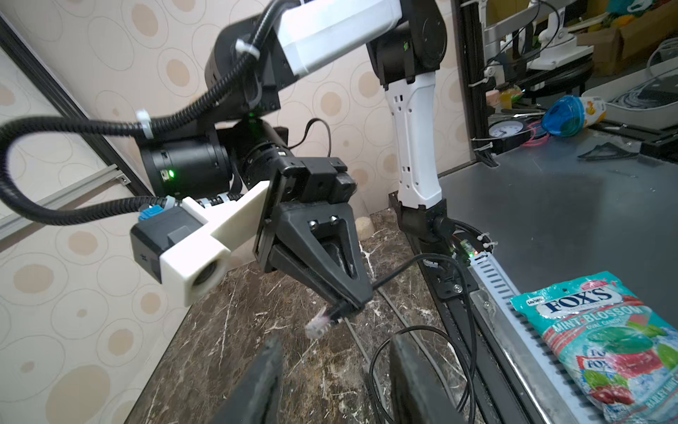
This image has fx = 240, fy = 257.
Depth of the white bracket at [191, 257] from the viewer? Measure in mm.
about 131 mm
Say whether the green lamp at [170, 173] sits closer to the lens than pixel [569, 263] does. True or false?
true
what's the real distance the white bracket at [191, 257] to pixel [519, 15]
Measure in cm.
about 77.6 cm
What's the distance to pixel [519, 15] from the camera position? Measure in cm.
about 53.5 cm
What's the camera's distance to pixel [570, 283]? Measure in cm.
about 34.9 cm
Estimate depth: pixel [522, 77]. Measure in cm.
about 99.4 cm
